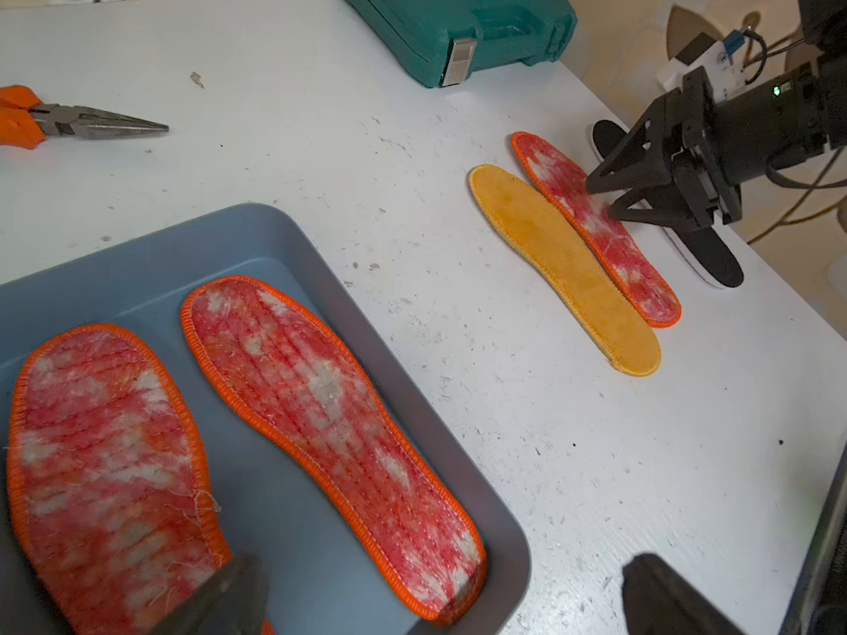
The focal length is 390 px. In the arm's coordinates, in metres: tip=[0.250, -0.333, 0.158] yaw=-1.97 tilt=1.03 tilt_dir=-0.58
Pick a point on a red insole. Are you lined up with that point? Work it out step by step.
Red insole: at (113, 509)
Spot straight below the gripper: (370, 585)
Offset right in the image ≈ -0.123 m
Offset up in the image ≈ 0.027 m
Image right, in the arm's axes = (cos(yaw), sin(yaw)) = (cos(-1.97), sin(-1.97)) = (-0.389, -0.921)
Image up, in the arm's axes = (-sin(yaw), cos(yaw)) = (0.921, -0.389)
Move = offset right × image right + offset up × image up = -0.123 × (-0.389, -0.921) + 0.027 × (0.921, -0.389) = (0.073, 0.103) m
Goal = tip + move = (0.250, -0.333) + (0.073, 0.103) = (0.323, -0.230) m
Distance to move = √(0.073² + 0.103²) = 0.126 m
Lined up (within 0.02 m)? 0.126 ≥ 0.02, so no
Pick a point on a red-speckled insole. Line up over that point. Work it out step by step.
Red-speckled insole: at (278, 364)
Spot straight below the gripper: (370, 585)
Offset right in the image ≈ -0.068 m
Offset up in the image ≈ 0.108 m
Image right, in the arm's axes = (cos(yaw), sin(yaw)) = (cos(-1.97), sin(-1.97)) = (-0.389, -0.921)
Image up, in the arm's axes = (-sin(yaw), cos(yaw)) = (0.921, -0.389)
Move = offset right × image right + offset up × image up = -0.068 × (-0.389, -0.921) + 0.108 × (0.921, -0.389) = (0.126, 0.021) m
Goal = tip + move = (0.250, -0.333) + (0.126, 0.021) = (0.376, -0.312) m
Distance to move = √(0.126² + 0.021²) = 0.128 m
Already lined up (within 0.02 m)? 0.128 ≥ 0.02, so no
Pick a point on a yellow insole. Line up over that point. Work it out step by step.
Yellow insole: at (529, 222)
Spot straight below the gripper: (370, 585)
Offset right in the image ≈ 0.117 m
Offset up in the image ≈ 0.276 m
Image right, in the arm's axes = (cos(yaw), sin(yaw)) = (cos(-1.97), sin(-1.97)) = (-0.389, -0.921)
Image up, in the arm's axes = (-sin(yaw), cos(yaw)) = (0.921, -0.389)
Move = offset right × image right + offset up × image up = 0.117 × (-0.389, -0.921) + 0.276 × (0.921, -0.389) = (0.209, -0.215) m
Goal = tip + move = (0.250, -0.333) + (0.209, -0.215) = (0.459, -0.548) m
Distance to move = √(0.209² + (-0.215)²) = 0.300 m
Already lined up (within 0.02 m)? 0.300 ≥ 0.02, so no
